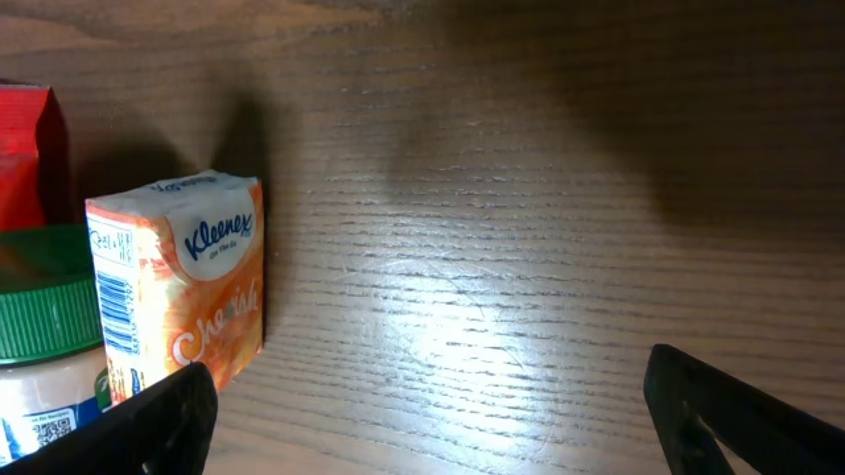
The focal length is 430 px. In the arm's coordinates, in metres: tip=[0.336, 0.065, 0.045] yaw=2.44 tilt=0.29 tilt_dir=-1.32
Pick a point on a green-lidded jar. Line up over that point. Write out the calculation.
Green-lidded jar: at (54, 376)
Where the gripper would land: (459, 294)
Error right in the picture ≈ -0.118 m
Error up in the picture ≈ -0.018 m
Picture right, in the arm's axes = (cos(yaw), sin(yaw)) = (cos(2.44), sin(2.44)) = (-0.764, 0.645)
Picture up, in the arm's axes = (-sin(yaw), cos(yaw)) = (-0.645, -0.764)
Move = error right × picture right + error up × picture up = -0.118 × (-0.764, 0.645) + (-0.018) × (-0.645, -0.764) = (0.102, -0.062) m
Goal = tip + move = (0.336, 0.065) + (0.102, -0.062) = (0.438, 0.003) m
Length of the move = √(0.102² + (-0.062)²) = 0.119 m
Lined up before the move (within 0.02 m)? 0.119 ≥ 0.02, so no
